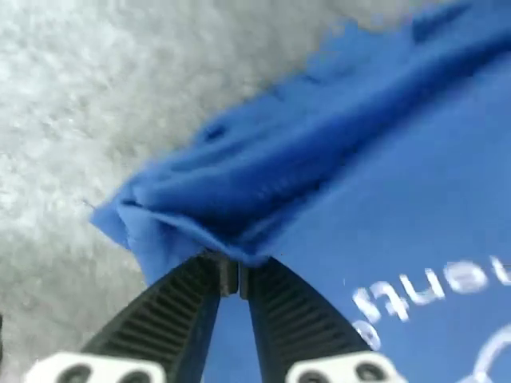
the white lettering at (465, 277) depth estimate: 13.5 centimeters
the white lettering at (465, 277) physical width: 1.3 centimeters
